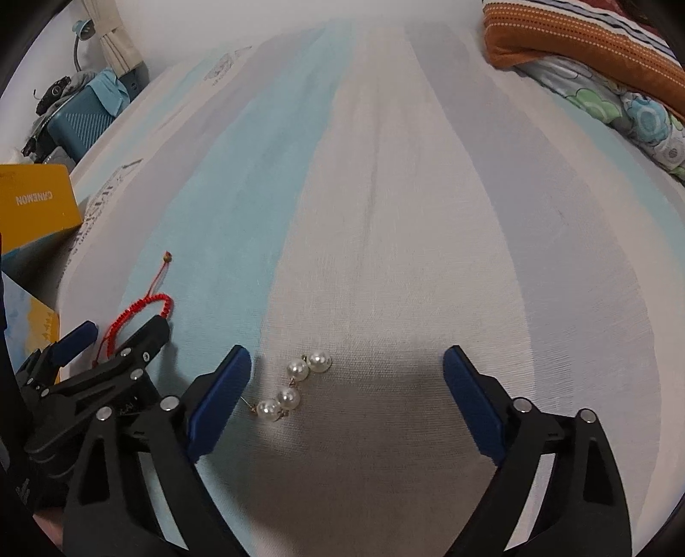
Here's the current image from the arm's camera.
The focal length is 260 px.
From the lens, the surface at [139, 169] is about 0.287 metres away.
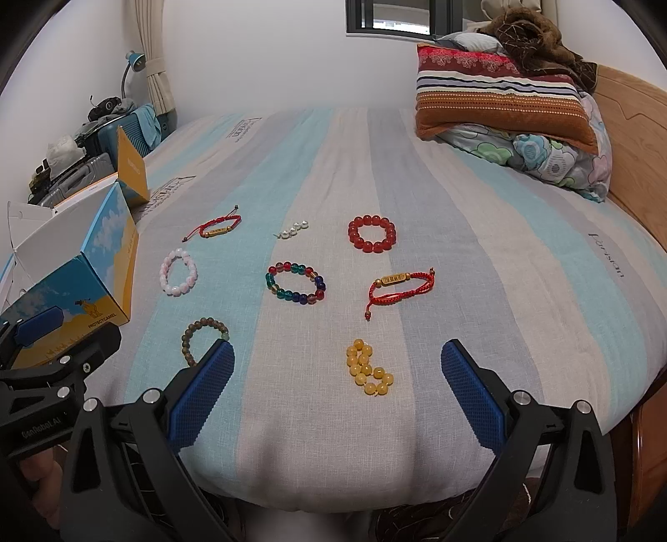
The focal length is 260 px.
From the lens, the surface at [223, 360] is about 0.097 metres away.
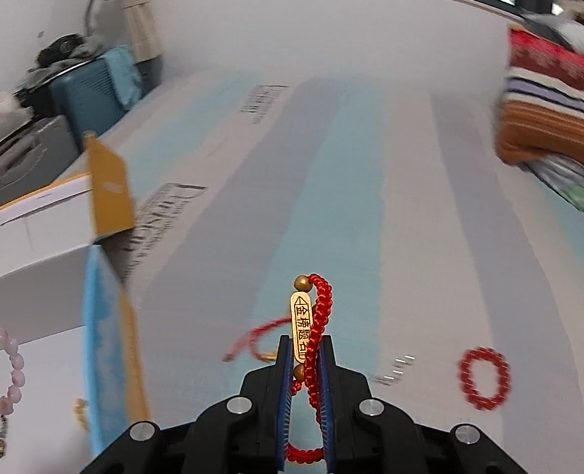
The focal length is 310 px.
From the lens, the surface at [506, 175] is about 0.642 metres away.
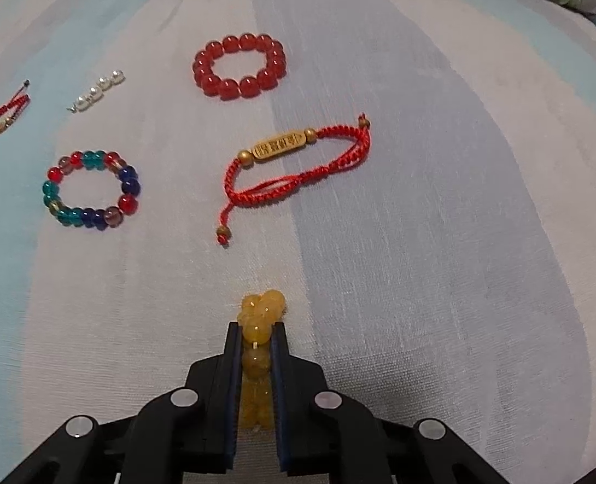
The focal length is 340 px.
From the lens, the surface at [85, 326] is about 0.132 metres away.
